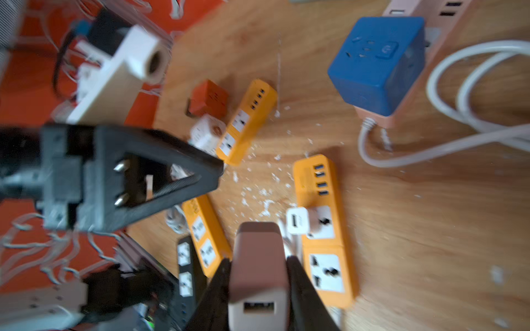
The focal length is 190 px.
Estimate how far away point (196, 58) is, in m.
0.59
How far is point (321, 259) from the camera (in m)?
0.21
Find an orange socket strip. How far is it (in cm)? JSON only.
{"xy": [328, 252], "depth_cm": 20.9}
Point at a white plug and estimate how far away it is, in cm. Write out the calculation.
Pixel: (302, 221)
Opposite edges: (286, 221), (318, 219)
Apparent size = √((318 − 286)² + (221 − 219)²) = 32 px
Real size ≈ 3.8 cm
Depth = focal length × real size / apparent size = 190 × 3.8 / 32 = 22.6 cm
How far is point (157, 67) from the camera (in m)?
0.14
